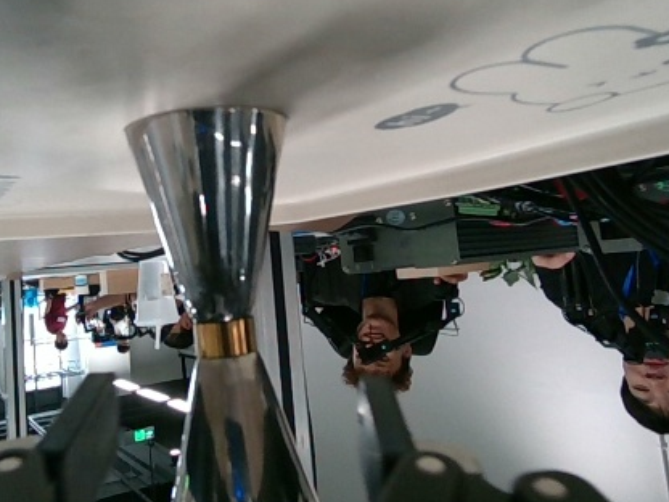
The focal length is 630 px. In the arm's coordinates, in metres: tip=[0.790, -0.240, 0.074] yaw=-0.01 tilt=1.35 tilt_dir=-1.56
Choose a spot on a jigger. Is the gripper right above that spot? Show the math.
Jigger: pixel (211, 283)
Going straight down, the gripper lands at: (209, 140)
Offset right in the image ≈ -0.001 m
Offset up in the image ≈ 0.019 m (measured parallel to the ground, though from here the point appears below the landing spot)
Image right, in the arm's axes = (cos(yaw), sin(yaw)) = (cos(-0.01), sin(-0.01)) = (1.000, -0.010)
Image up, in the arm's axes = (-sin(yaw), cos(yaw)) = (0.010, 1.000)
Move = offset right * image right + offset up * image up = -0.001 * (1.000, -0.010) + 0.019 * (0.010, 1.000) = (-0.001, 0.019) m
New position = tip + move = (0.790, -0.240) + (-0.001, 0.019) = (0.789, -0.221) m
Distance to move = sqrt((-0.001)^2 + 0.019^2) = 0.019 m
Lined up (within 0.02 m)? 0.019 < 0.02, so yes
